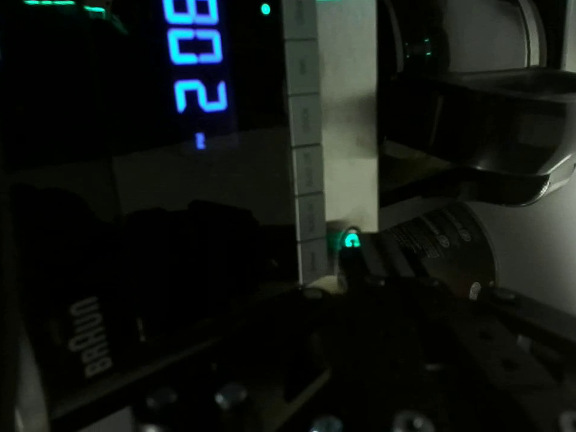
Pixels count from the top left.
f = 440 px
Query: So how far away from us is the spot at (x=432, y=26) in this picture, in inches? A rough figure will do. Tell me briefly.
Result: 8 inches, roughly.
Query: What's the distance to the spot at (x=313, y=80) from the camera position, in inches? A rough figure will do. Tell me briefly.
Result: Roughly 6 inches from the viewpoint.
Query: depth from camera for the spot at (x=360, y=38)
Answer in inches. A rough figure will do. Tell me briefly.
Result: 6 inches from the camera.
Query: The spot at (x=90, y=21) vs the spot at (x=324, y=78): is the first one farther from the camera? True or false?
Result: False
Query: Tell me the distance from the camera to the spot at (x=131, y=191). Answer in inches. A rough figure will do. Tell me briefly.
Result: Roughly 5 inches from the viewpoint.
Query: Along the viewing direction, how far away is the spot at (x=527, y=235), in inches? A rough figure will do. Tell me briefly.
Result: Around 14 inches.
